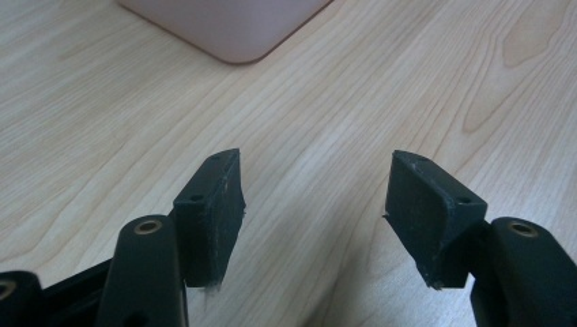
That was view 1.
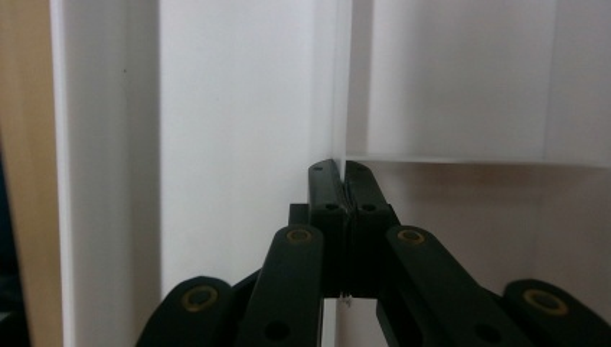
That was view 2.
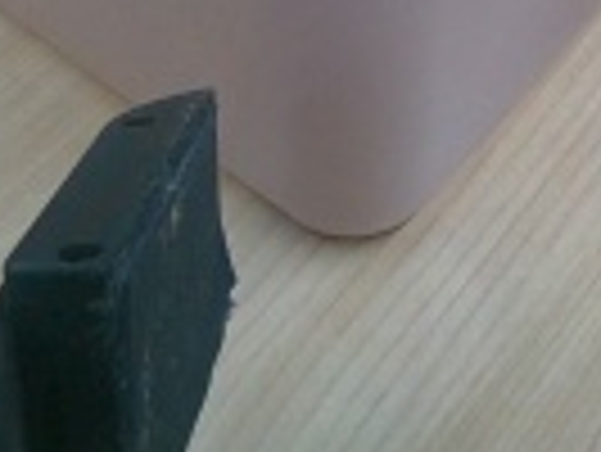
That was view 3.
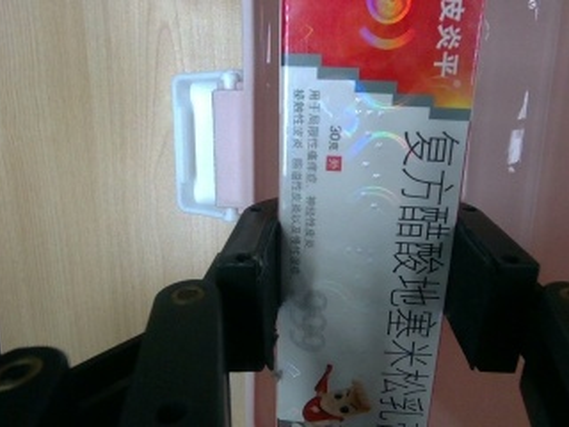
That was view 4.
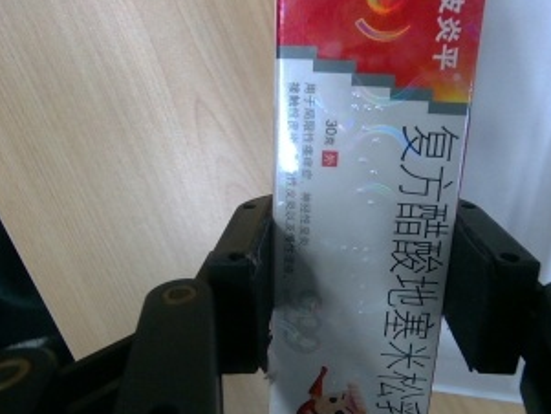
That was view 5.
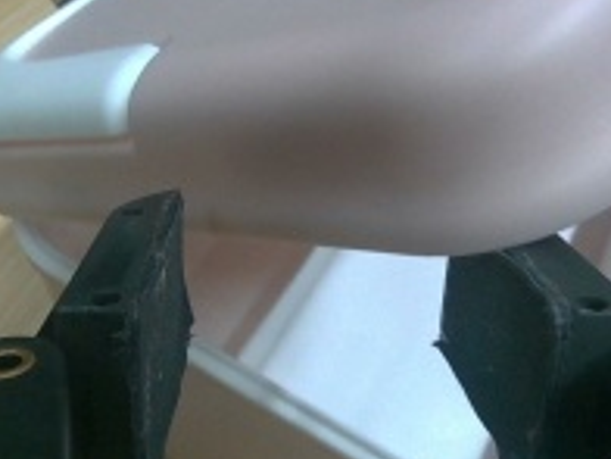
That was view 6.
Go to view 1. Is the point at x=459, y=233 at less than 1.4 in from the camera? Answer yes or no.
No
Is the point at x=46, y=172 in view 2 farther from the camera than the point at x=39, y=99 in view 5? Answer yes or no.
Yes
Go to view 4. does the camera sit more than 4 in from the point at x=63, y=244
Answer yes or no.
Yes
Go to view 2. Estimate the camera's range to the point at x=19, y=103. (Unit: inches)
9.9
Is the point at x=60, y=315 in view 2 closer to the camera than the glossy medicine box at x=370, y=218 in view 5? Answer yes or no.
No
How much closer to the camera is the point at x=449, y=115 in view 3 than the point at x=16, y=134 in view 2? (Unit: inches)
2.5
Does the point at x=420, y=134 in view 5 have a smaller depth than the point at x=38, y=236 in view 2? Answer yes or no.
Yes
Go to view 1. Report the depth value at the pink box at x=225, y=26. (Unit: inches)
6.0
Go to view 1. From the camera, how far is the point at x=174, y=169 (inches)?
5.6
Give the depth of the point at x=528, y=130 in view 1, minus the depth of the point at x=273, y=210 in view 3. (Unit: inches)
-3.2
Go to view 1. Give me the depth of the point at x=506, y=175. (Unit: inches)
5.3
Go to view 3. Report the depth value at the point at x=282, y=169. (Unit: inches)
8.0
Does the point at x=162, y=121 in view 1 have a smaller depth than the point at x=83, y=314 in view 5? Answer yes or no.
Yes
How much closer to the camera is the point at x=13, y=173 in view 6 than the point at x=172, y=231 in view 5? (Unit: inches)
2.1
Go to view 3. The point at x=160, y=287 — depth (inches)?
3.4
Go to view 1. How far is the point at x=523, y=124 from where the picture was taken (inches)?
5.8
